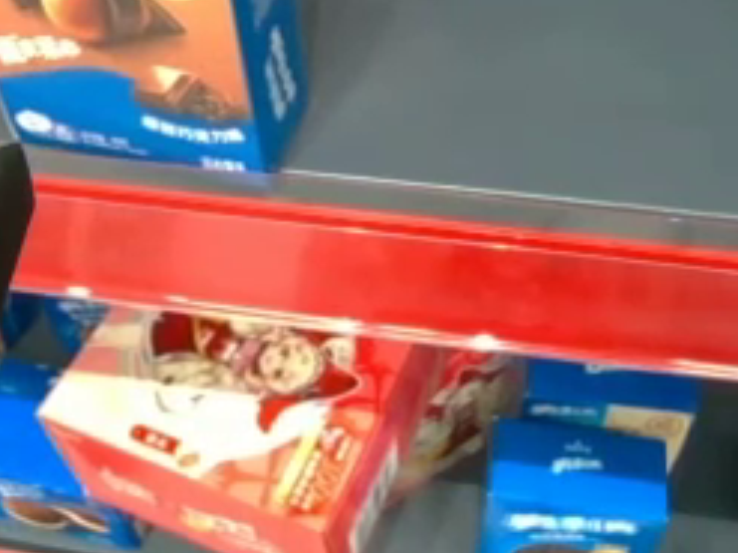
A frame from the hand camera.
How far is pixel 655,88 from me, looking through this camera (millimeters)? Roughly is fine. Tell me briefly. Somewhere near 306 mm.
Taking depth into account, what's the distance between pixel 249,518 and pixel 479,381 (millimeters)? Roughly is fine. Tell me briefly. Straight line: 202 mm.
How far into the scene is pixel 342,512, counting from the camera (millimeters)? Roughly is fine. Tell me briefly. Somewhere near 422 mm.
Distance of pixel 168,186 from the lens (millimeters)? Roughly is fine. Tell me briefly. 286 mm or so.
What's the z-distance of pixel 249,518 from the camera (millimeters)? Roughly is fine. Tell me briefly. Around 428 mm.
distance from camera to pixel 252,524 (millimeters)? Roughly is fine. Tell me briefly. I'd say 433 mm.
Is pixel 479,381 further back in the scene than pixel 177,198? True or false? True
